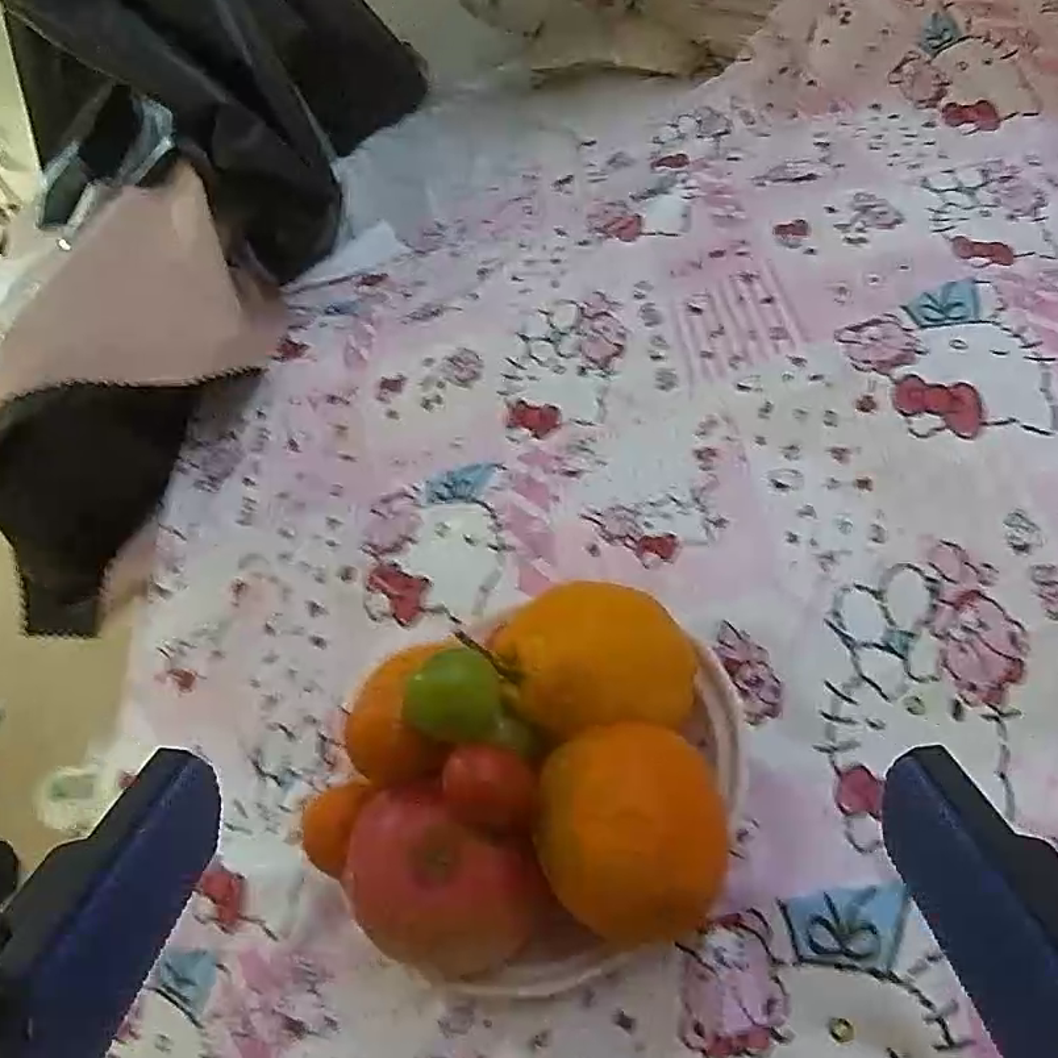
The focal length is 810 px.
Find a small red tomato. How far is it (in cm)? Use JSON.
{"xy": [491, 786], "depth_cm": 26.7}
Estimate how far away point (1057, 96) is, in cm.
49.5
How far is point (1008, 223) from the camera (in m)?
0.466
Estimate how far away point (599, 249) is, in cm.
65.8
